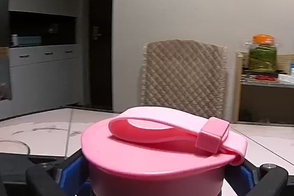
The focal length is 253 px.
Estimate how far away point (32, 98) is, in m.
2.344
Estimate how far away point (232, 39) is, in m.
1.287
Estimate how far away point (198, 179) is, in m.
0.108
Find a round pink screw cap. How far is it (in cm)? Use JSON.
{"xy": [155, 170], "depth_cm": 10.4}
